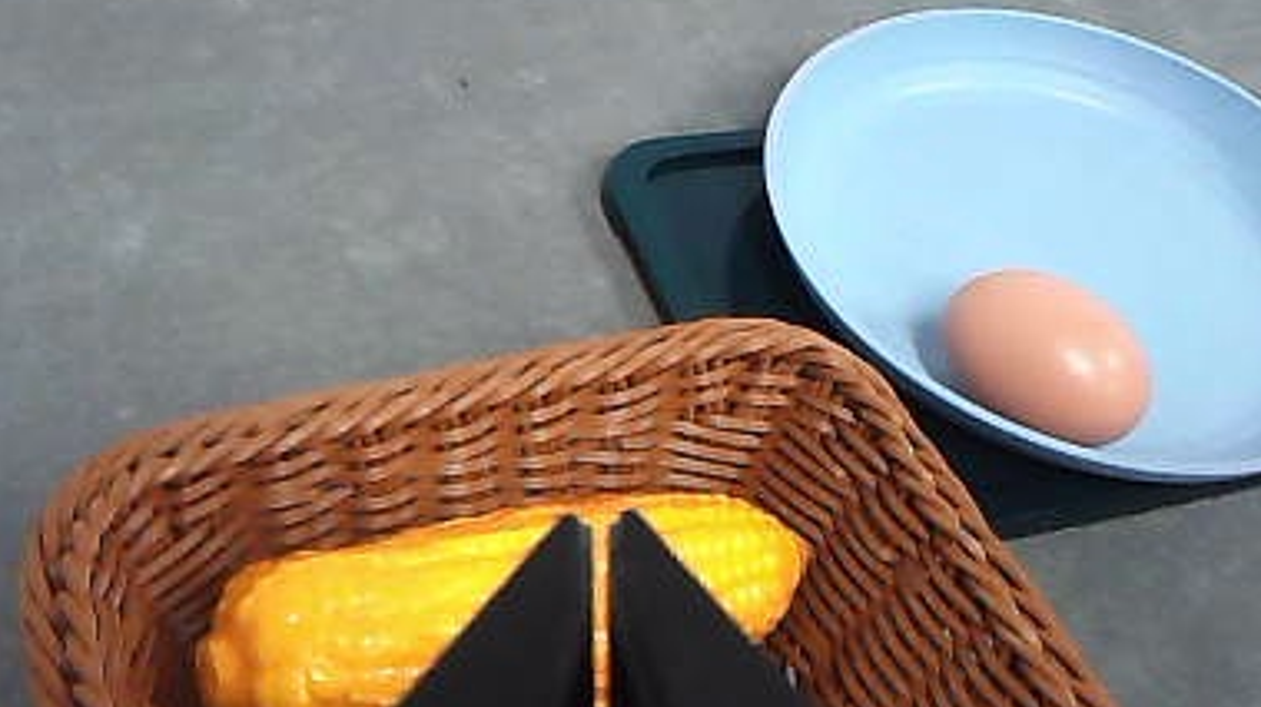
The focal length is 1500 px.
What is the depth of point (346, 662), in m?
0.29
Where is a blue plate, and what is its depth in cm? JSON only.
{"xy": [944, 147], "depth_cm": 53.4}
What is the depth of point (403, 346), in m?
0.43
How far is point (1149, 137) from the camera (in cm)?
55.0
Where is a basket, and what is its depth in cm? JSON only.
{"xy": [934, 655], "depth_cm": 33.4}
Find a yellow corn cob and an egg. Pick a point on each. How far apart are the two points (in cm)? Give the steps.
Yellow corn cob: pixel (323, 635), depth ~ 29.3 cm
Egg: pixel (1037, 346), depth ~ 42.4 cm
Offset in the image plane ~ 18.0 cm
Depth offset = 42.4 - 29.3 = 13.1 cm
Straight-line distance = sqrt(offset in the image plane**2 + depth offset**2) = sqrt(18.0**2 + 13.1**2) = 22.3 cm
